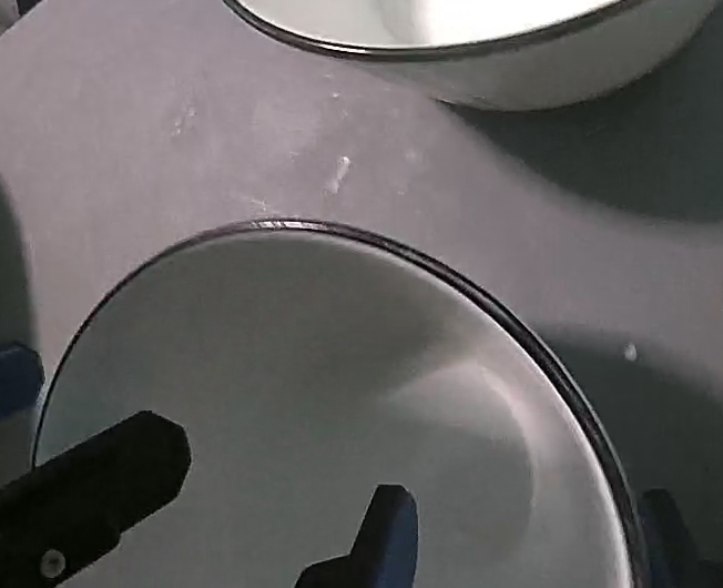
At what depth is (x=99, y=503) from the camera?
11.4 centimetres

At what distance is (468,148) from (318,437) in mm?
80

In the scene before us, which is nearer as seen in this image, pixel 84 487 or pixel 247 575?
pixel 84 487

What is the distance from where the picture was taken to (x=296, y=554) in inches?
6.49

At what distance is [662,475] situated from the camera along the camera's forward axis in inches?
5.63

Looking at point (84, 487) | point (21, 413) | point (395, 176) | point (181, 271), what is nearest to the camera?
point (84, 487)

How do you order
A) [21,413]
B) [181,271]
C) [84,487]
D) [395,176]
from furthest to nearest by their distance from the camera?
[21,413]
[395,176]
[181,271]
[84,487]

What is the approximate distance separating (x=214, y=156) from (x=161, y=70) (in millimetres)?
41

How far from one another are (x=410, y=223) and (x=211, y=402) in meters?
0.066

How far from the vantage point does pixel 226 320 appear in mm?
150

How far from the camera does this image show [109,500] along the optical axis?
0.116m

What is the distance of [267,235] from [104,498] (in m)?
0.058

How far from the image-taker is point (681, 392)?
0.143m

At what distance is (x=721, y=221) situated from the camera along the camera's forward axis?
0.142 meters

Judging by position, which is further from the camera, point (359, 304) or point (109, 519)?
point (359, 304)

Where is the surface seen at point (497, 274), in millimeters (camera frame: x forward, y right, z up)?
(162, 32, 5)

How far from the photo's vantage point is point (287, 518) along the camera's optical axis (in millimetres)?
165

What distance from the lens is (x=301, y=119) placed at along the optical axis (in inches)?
7.40

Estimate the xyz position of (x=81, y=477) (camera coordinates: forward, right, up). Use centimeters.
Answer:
(11.5, -5.2, -3.2)

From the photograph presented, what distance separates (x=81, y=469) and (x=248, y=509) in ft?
0.191

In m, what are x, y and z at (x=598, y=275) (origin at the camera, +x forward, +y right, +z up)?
(0.153, 0.054, 0.005)

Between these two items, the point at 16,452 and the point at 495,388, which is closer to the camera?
the point at 495,388

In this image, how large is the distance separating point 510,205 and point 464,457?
0.061 metres
